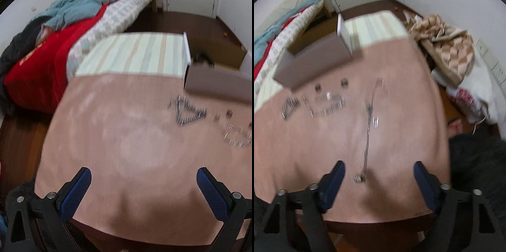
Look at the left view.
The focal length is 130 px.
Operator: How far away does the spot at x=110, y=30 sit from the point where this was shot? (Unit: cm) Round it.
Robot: 42 centimeters from the camera.
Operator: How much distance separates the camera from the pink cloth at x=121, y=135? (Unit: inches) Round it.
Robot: 9 inches, roughly.
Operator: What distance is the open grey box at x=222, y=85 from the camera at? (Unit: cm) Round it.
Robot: Close to 18 centimeters.
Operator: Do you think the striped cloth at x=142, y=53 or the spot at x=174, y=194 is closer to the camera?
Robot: It's the spot at x=174, y=194.
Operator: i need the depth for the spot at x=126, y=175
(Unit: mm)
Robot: Roughly 190 millimeters.
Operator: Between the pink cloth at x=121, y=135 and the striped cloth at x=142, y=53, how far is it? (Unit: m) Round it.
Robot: 0.23 meters
